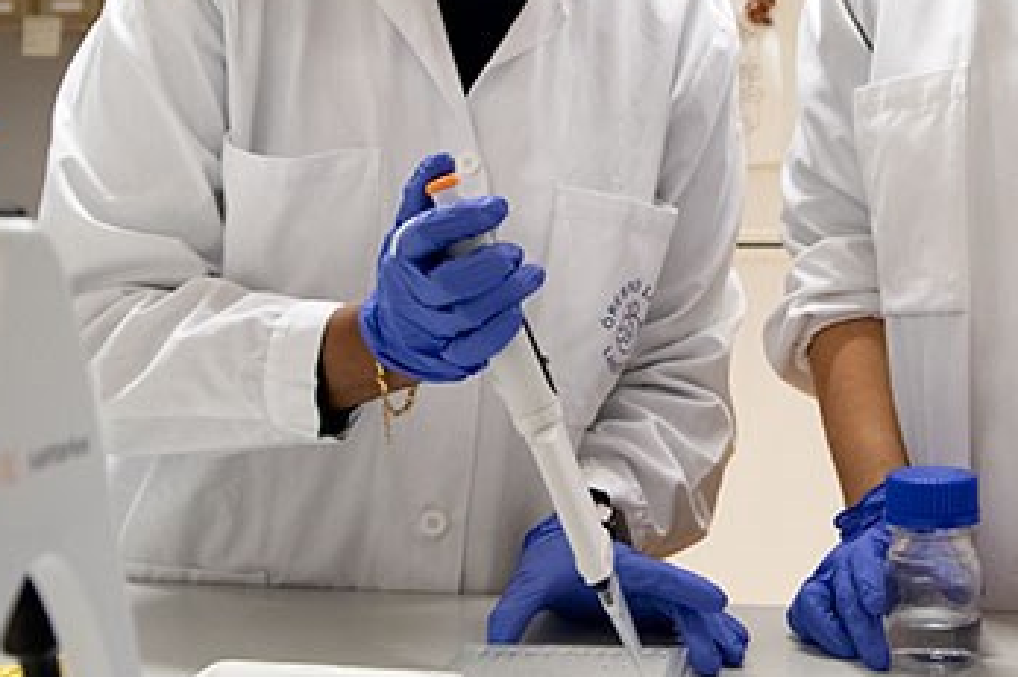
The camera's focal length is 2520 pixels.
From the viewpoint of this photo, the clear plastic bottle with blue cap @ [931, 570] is 1155 millimeters away.
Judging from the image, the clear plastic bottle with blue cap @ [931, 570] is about 93 millimeters long.
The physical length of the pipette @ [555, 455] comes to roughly 234 millimeters.
